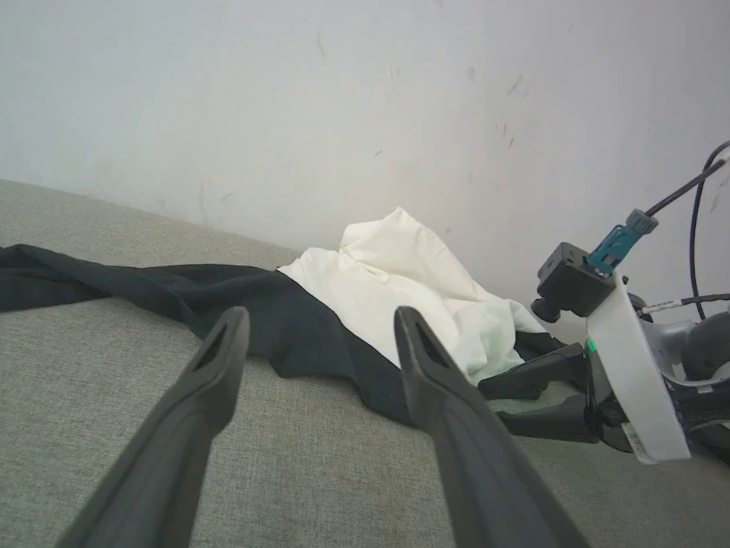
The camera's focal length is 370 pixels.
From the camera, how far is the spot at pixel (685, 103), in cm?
55.9 centimetres
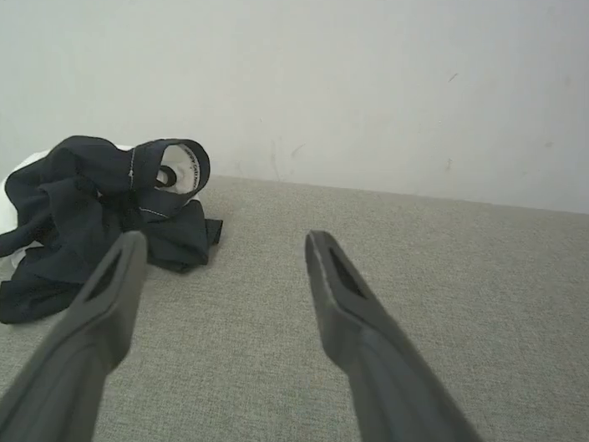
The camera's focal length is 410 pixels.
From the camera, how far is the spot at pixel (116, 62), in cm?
60.0 centimetres
